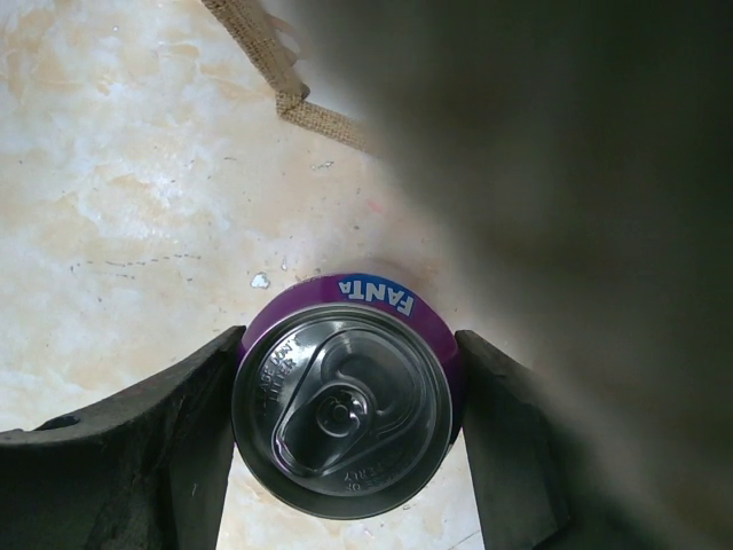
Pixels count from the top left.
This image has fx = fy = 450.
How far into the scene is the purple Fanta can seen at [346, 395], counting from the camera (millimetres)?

It's 107 mm away.

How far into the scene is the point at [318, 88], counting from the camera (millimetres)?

It's 212 mm away.

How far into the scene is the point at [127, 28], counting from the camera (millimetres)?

It's 216 mm away.

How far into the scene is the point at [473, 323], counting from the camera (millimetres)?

It's 220 mm away.

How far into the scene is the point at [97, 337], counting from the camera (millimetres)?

It's 228 mm away.

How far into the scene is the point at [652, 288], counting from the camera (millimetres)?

It's 211 mm away.

